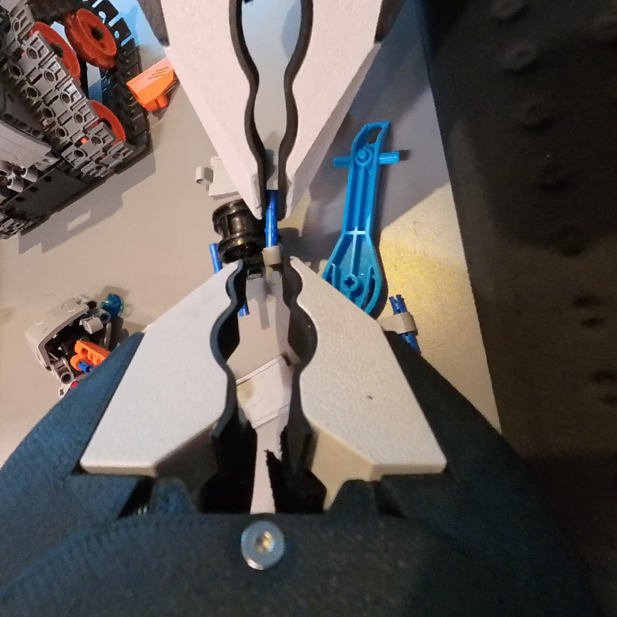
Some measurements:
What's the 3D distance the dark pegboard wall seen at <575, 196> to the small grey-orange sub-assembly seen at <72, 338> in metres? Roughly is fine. 0.24 metres.
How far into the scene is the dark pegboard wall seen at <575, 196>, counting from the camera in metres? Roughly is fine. 0.12 metres.
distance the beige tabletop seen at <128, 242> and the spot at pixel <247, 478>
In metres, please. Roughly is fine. 0.16 metres.
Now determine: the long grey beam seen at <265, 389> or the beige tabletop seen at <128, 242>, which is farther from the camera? The beige tabletop.
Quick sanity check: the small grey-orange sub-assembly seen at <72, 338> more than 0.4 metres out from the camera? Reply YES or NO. NO.
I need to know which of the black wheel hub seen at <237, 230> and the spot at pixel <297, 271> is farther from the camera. The black wheel hub seen at <237, 230>.
